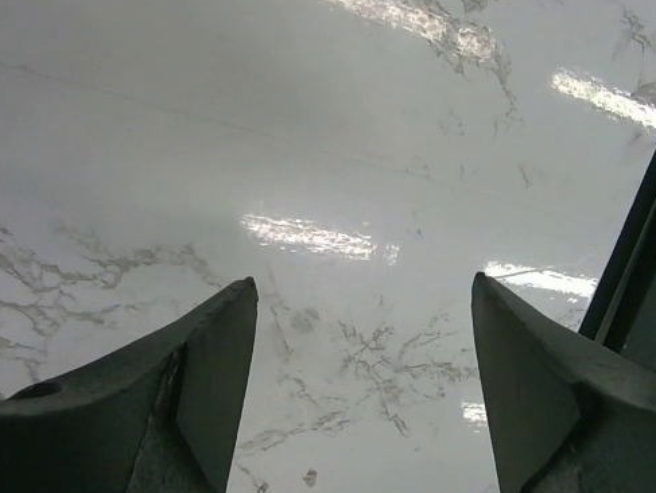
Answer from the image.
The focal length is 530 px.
1. Which one is closer to the lens, the point at [394, 429] or the point at [357, 142], in this image?
The point at [357, 142]
2. Estimate the true distance between the point at [162, 383] and the point at [394, 429]. I need it in inches. Don't use digits.
Nine inches
3. How far away does the point at [170, 109] sit from the point where this was shot in inches? Don't use digits.
Eight inches
4. How far is the point at [154, 430] from where the picture was taken in inches? Don't use digits.
Three inches
5. Tell me the distance between the point at [357, 142] and the point at [636, 379]. I need it in inches. Don't use digits.
Seven inches
6. How distant is the point at [170, 109] from the point at [154, 430] in inches? Don't use digits.
Six inches
